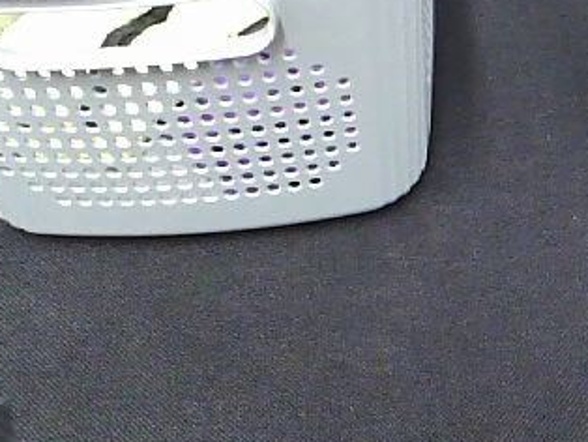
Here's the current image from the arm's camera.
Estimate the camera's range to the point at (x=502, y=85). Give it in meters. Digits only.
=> 0.509
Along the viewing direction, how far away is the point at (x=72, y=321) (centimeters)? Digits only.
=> 45.2
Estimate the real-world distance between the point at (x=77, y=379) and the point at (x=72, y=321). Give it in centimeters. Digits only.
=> 3.3
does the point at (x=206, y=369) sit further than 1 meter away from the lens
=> No
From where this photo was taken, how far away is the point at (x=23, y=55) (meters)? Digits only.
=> 0.376
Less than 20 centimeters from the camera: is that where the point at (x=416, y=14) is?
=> No
